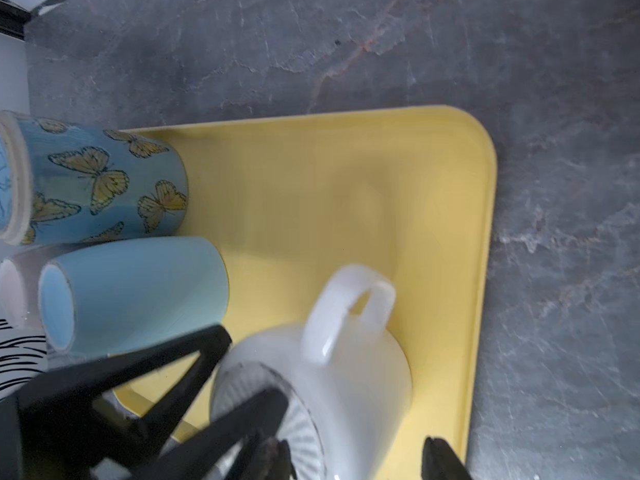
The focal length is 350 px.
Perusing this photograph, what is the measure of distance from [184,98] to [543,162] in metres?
0.292

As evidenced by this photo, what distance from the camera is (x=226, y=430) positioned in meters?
0.124

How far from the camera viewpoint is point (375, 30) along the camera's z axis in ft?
0.709

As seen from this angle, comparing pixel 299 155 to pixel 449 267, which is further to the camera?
pixel 299 155

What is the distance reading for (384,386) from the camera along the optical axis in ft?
0.544

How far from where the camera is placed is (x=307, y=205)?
0.248 m

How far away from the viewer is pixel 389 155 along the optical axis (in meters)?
0.209

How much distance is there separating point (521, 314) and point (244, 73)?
0.828 ft

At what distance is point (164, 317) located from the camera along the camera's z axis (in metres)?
0.264

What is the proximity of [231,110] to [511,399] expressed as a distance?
0.276 meters

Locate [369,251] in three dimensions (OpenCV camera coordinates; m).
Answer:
(0.033, 0.008, 0.220)

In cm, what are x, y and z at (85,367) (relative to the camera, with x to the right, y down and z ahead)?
(-9.9, 5.1, 15.7)

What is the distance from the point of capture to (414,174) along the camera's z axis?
0.199 metres

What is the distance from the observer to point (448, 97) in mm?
191

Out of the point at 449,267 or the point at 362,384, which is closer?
the point at 362,384

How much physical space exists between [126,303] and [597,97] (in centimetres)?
29.2

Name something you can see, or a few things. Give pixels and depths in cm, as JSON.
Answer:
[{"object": "blue mug", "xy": [86, 175], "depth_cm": 26.0}]

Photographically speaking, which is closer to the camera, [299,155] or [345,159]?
[345,159]
